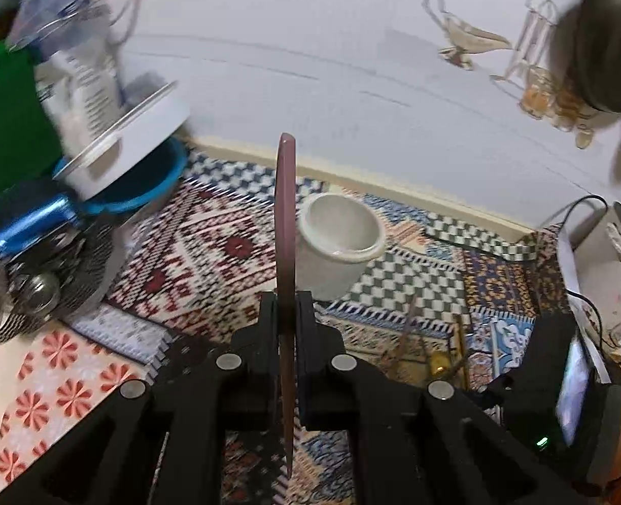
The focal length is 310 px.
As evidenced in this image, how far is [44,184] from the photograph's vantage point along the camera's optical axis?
9.66 inches

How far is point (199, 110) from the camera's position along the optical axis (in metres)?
0.399

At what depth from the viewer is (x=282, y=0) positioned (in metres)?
0.278

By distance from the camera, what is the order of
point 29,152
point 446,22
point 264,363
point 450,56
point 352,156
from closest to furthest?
point 264,363, point 29,152, point 446,22, point 450,56, point 352,156

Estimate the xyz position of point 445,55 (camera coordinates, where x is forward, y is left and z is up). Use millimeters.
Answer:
(308, -176, 240)

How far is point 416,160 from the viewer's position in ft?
1.417

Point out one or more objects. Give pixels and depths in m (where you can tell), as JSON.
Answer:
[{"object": "white wall", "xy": [313, 23], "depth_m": 0.299}, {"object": "patterned cloth", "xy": [211, 241], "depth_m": 0.370}, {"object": "white cup", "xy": [341, 246]}, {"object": "white appliance", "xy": [617, 262]}]

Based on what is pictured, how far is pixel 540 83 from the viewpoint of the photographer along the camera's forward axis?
0.303 meters

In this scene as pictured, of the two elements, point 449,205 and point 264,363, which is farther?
point 449,205

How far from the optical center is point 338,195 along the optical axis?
0.335 m

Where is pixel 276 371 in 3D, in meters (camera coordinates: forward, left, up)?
(0.079, 0.009, -0.032)

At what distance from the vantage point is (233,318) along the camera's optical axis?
0.316 meters

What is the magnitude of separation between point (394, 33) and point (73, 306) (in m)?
0.462

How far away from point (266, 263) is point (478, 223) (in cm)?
37.4

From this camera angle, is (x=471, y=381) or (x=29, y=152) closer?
(x=29, y=152)

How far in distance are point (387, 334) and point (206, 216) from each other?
0.272 meters

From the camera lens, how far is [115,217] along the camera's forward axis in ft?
0.991

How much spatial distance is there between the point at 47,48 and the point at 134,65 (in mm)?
208
